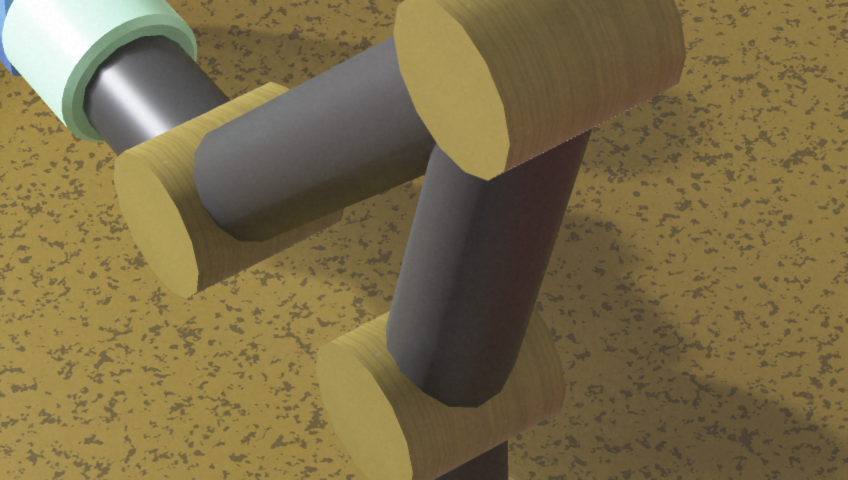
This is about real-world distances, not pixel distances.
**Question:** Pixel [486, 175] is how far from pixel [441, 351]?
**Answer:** 0.5 feet

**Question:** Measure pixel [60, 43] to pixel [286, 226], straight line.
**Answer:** 0.5 feet

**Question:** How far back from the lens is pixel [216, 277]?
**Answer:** 4.4 feet

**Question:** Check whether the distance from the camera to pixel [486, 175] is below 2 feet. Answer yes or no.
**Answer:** no

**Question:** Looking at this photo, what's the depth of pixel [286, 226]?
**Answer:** 4.3 feet

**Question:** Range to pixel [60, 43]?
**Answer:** 4.6 feet

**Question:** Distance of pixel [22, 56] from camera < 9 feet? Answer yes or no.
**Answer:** yes

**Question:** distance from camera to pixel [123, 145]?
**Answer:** 4.5 feet

